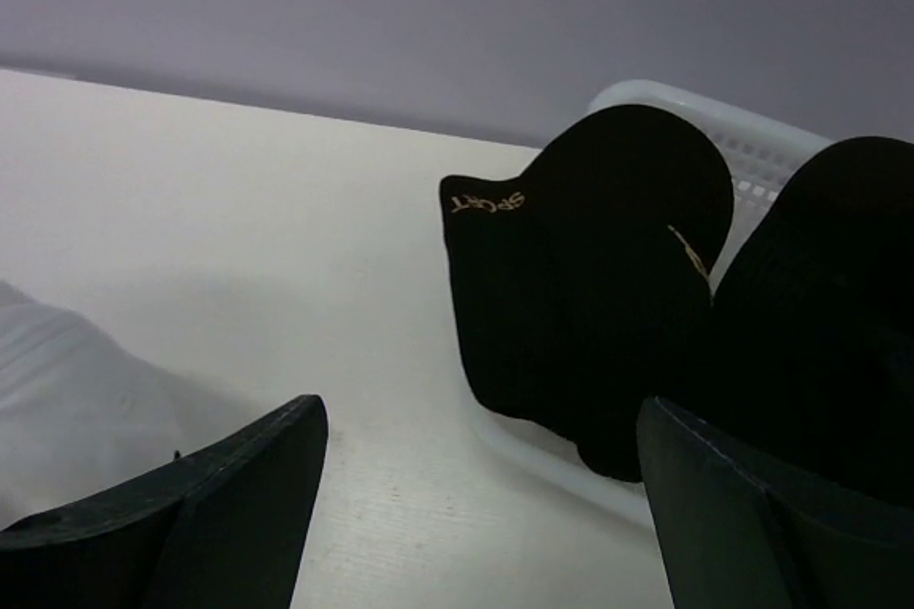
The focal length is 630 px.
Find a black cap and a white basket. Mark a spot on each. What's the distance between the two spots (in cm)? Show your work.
Black cap: at (587, 283), depth: about 30.6 cm
White basket: at (738, 126), depth: about 39.8 cm
Gap in the image plane: about 15.5 cm
Depth gap = 39.8 - 30.6 = 9.2 cm
Straight-line distance = sqrt(gap in the image plane^2 + depth gap^2) = sqrt(15.5^2 + 9.2^2) = 18.0 cm
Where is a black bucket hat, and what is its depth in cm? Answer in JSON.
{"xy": [881, 306], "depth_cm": 31.8}
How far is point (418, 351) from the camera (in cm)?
44.9
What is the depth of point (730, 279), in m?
0.402
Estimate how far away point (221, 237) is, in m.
0.478
